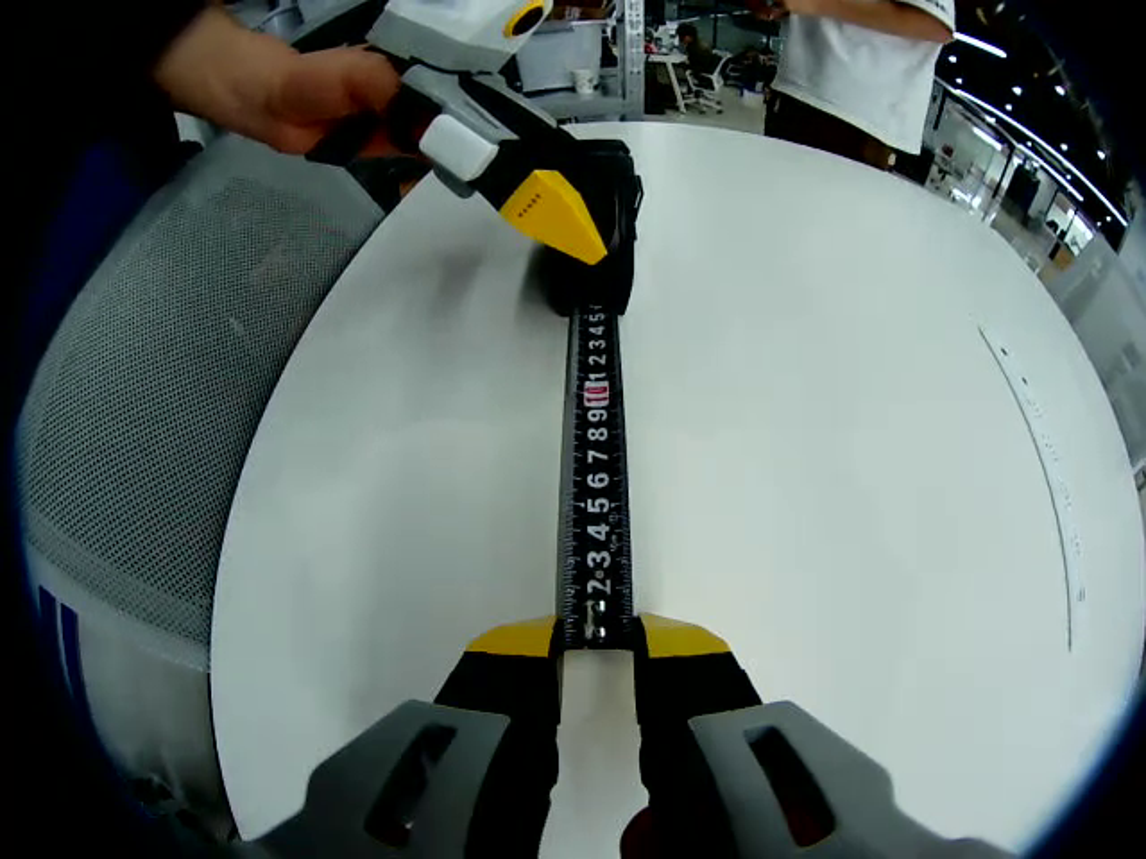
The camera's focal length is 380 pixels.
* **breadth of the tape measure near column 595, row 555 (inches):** 0.9
